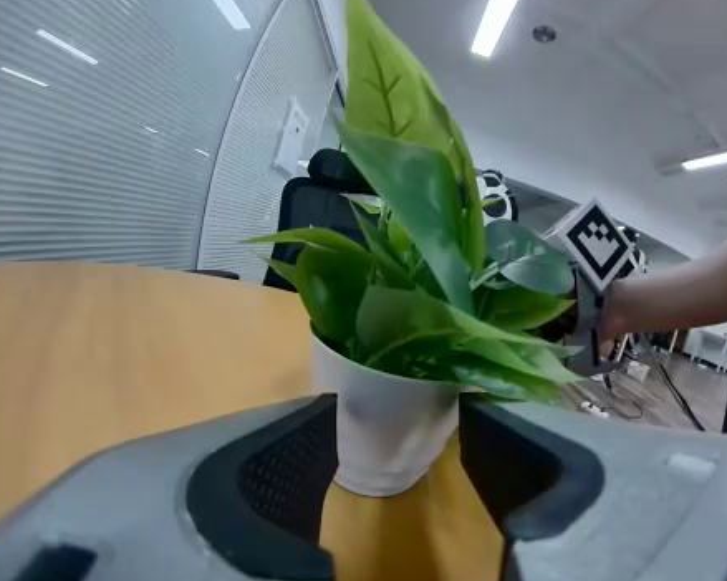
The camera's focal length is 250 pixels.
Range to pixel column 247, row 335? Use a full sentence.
The camera sees pixel column 247, row 335 at a depth of 330 mm.

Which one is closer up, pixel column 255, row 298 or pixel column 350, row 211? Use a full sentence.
Out of pixel column 255, row 298 and pixel column 350, row 211, closest to the camera is pixel column 255, row 298.

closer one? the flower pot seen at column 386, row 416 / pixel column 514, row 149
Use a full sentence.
Between the flower pot seen at column 386, row 416 and pixel column 514, row 149, the one more in the foreground is the flower pot seen at column 386, row 416.

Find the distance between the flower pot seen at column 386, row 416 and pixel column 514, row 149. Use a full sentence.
A string stretched from the flower pot seen at column 386, row 416 to pixel column 514, row 149 would measure 3872 mm.

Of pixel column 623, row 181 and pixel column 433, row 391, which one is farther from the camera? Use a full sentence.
Of the pair pixel column 433, row 391 and pixel column 623, row 181, the one farther out is pixel column 623, row 181.

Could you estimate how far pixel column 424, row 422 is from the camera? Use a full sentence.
Pixel column 424, row 422 is at a depth of 103 mm.

